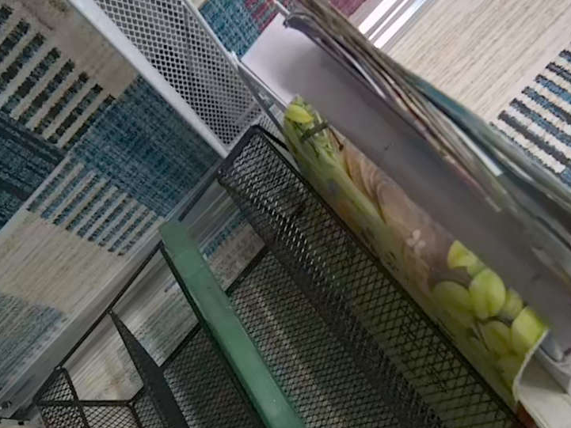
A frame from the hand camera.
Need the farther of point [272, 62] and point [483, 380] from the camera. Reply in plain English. Farther: point [272, 62]
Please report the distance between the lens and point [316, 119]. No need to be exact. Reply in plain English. It's roughly 31 cm from the lens.
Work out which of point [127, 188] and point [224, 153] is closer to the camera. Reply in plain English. That would be point [224, 153].
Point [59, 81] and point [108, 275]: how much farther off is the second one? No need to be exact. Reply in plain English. Point [108, 275] is 16 cm farther back.
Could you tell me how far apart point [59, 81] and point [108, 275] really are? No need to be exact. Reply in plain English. Close to 22 cm.
